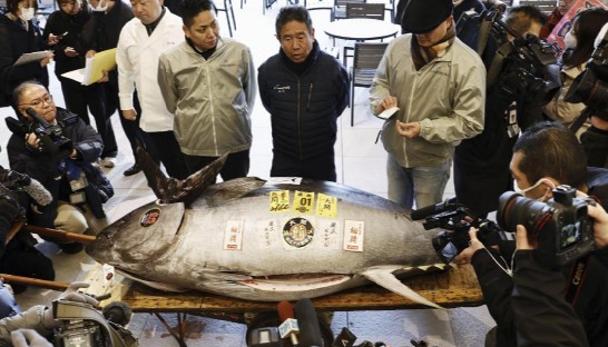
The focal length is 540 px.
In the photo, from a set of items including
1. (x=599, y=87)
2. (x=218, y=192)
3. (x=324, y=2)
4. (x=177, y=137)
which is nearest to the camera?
(x=599, y=87)

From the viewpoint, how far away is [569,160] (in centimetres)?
172

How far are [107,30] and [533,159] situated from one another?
127 inches

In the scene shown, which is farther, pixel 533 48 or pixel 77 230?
pixel 77 230

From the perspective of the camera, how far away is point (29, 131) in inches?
120

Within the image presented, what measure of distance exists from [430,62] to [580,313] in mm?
1420

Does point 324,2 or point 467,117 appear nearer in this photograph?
point 467,117

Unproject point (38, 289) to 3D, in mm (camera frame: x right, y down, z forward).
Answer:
(-1590, 697, 3219)

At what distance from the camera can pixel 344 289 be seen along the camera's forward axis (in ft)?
8.22

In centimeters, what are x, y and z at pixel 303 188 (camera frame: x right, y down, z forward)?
(0, 7, 266)

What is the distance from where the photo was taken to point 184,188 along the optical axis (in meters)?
2.58

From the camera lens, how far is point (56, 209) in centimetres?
333

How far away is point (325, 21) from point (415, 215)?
6603mm

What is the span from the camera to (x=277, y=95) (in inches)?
117

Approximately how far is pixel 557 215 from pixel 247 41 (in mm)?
6518

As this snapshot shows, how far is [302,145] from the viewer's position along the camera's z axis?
3.04 metres

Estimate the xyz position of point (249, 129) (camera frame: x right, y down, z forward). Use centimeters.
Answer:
(-33, -27, 328)

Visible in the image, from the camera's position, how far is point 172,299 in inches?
98.3

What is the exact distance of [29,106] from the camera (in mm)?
3110

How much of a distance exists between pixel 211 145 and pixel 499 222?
1.97 meters

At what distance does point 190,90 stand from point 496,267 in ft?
6.37

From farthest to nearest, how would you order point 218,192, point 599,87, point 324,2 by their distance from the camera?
point 324,2
point 218,192
point 599,87
